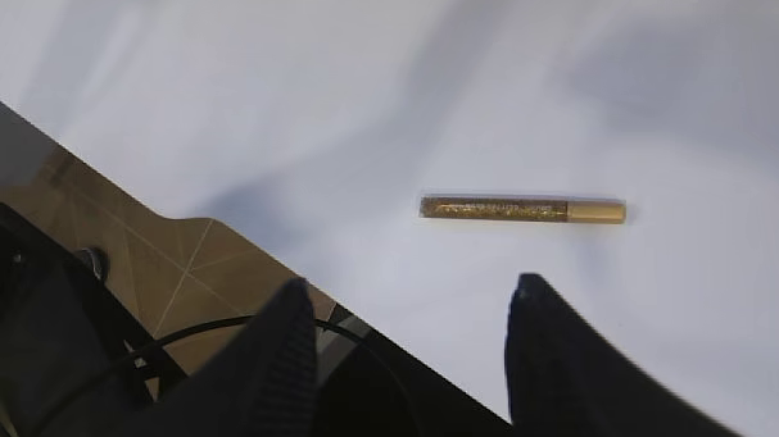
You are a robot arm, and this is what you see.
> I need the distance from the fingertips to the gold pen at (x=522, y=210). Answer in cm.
28.4
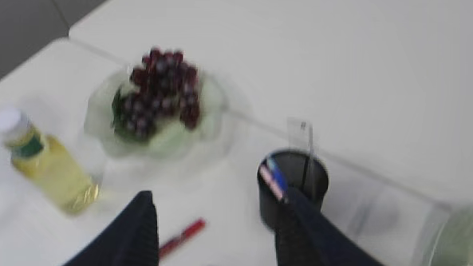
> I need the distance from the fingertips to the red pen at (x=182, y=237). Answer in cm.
42.9
